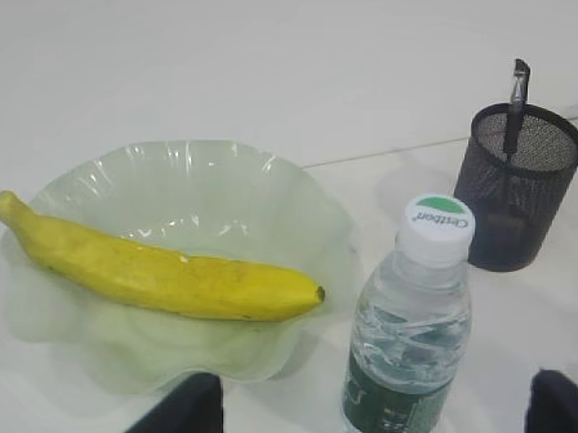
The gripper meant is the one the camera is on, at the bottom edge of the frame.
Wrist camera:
> Is the gripper currently to the right of the pen holder seen at <527, 186>, so that it must move left?
No
